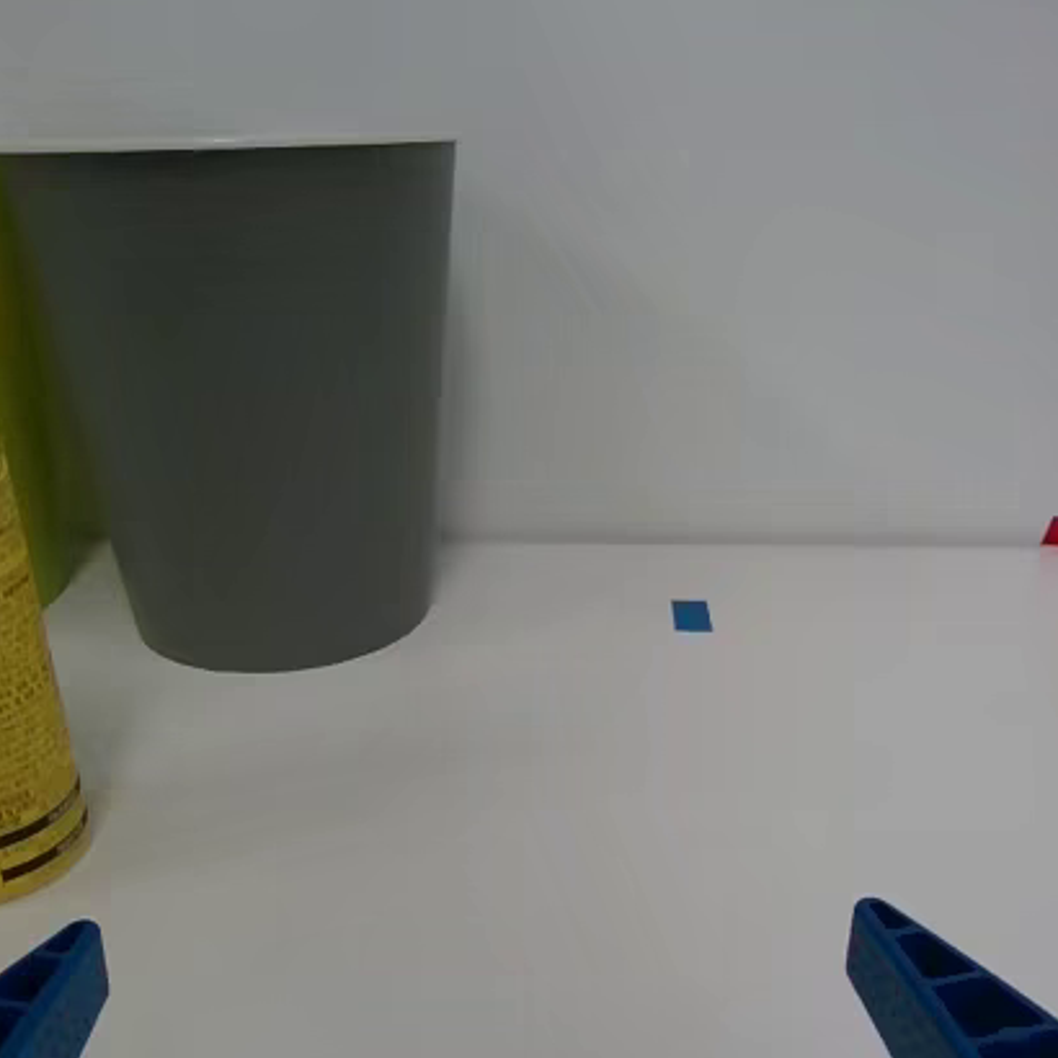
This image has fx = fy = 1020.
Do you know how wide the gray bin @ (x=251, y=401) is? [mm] About 167 millimeters.
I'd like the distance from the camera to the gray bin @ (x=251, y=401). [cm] About 42.0 centimeters.
